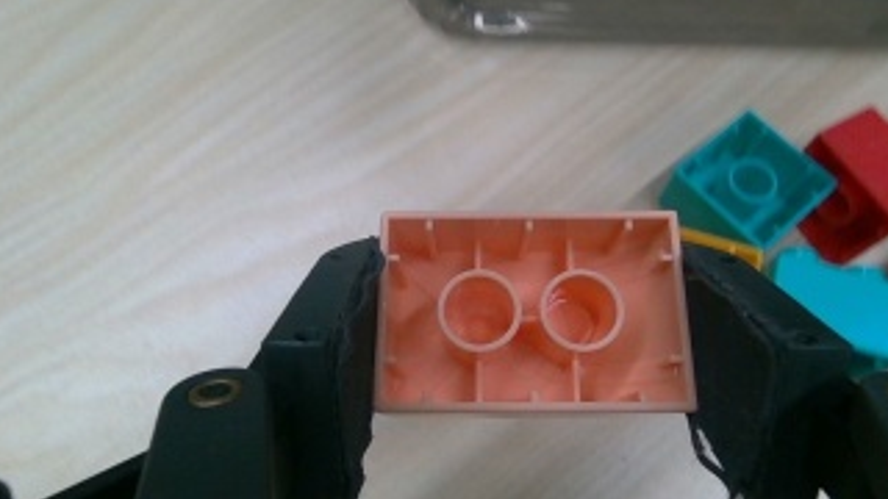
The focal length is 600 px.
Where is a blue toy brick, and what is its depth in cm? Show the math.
Location: (745, 187)
Edge pixels: (699, 148), (791, 229)
Size in the image = sqrt((791 - 699)**2 + (229 - 148)**2) = 123 px
True size ~ 3.2 cm
Distance = focal length * true size / size in the image = 600 * 3.2 / 123 = 15.6 cm
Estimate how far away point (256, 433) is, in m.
0.062
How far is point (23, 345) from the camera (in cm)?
17.0
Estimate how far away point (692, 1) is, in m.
0.212
